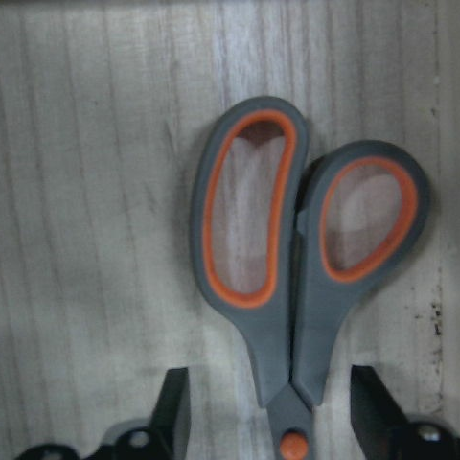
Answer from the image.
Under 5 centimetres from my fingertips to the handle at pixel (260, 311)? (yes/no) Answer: Yes.
